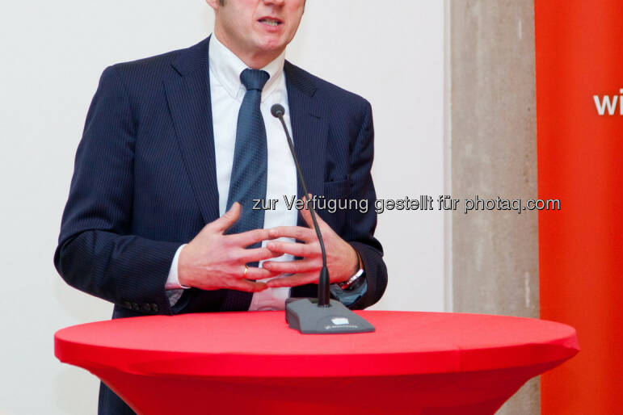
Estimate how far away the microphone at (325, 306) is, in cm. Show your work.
Opposite edges: (272, 104), (366, 333)
Physical span across the view ≈ 30.7 cm
Apparent span = √((366 - 272)² + (333 - 104)²) = 248 px
Focal length ≈ 2590 px
Distance from the camera = focal length · physical span / apparent span = 2590 · 30.7 / 248 = 320.6 cm
